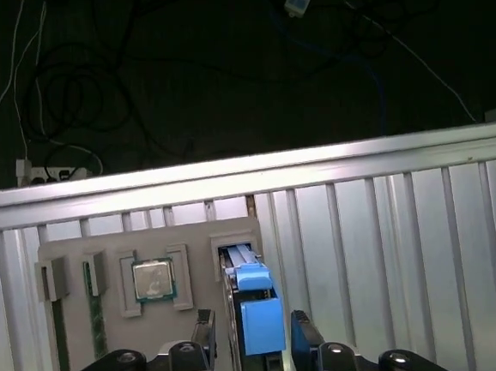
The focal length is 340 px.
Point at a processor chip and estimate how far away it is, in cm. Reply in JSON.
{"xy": [154, 281], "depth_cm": 30.4}
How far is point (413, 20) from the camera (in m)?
1.192
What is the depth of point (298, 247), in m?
0.332
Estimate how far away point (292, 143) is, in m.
1.165
